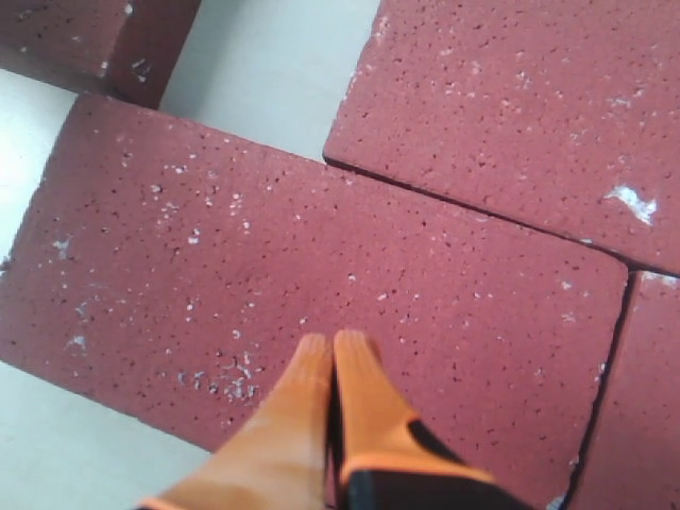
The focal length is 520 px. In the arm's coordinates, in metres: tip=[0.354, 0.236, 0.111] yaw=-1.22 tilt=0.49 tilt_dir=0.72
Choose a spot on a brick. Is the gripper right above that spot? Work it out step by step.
Brick: pixel (534, 116)
Going straight down, the gripper lands at: (372, 339)
Offset right in the picture ≈ 0.060 m
Offset up in the picture ≈ 0.087 m
Picture right, in the arm's axes = (cos(yaw), sin(yaw)) = (cos(-1.22), sin(-1.22)) = (0.344, -0.939)
Picture up, in the arm's axes = (-sin(yaw), cos(yaw)) = (0.939, 0.344)
Move = offset right × picture right + offset up × picture up = 0.060 × (0.344, -0.939) + 0.087 × (0.939, 0.344) = (0.102, -0.026) m
Target = tip + move = (0.354, 0.236) + (0.102, -0.026) = (0.456, 0.210) m
Distance to move = √(0.102² + (-0.026)²) = 0.105 m
Lined up (within 0.02 m)? 0.105 ≥ 0.02, so no
